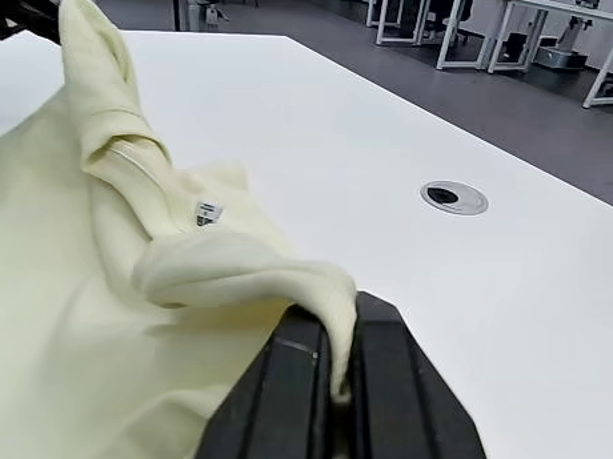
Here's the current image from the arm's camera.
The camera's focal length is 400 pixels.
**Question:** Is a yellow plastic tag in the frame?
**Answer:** No.

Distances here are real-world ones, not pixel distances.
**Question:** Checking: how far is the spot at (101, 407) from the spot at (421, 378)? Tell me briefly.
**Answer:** Straight line: 16.1 centimeters.

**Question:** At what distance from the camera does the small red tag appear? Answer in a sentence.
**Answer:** No small red tag in view, so I can't say.

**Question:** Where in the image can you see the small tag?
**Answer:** (204, 213)

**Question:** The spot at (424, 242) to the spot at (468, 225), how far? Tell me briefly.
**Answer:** roughly 5.3 centimeters

